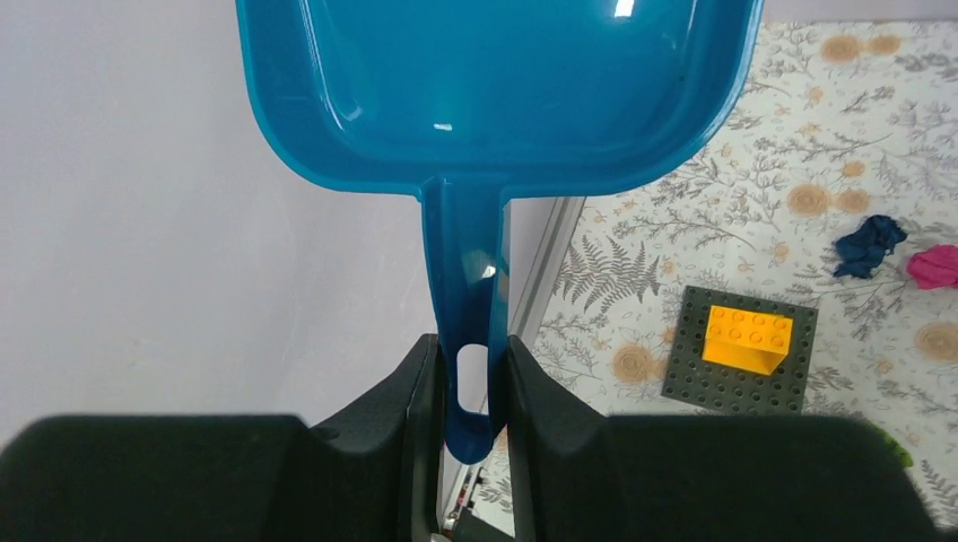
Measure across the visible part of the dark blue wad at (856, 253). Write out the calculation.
Physical size ~ 7.5 cm
Endpoints: (837, 276), (890, 217)
Apparent size = sqrt((890 - 837)**2 + (276 - 217)**2) = 79 px
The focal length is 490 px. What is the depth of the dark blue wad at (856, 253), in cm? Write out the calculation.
Distance = focal length * physical size / apparent size = 490 * 7.5 / 79 = 46.5 cm
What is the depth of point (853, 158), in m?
0.530
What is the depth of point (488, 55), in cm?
12.1
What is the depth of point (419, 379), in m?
0.100
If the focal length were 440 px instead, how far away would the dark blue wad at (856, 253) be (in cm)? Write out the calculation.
Distance = focal length * physical size / apparent size = 440 * 7.5 / 79 = 41.8 cm
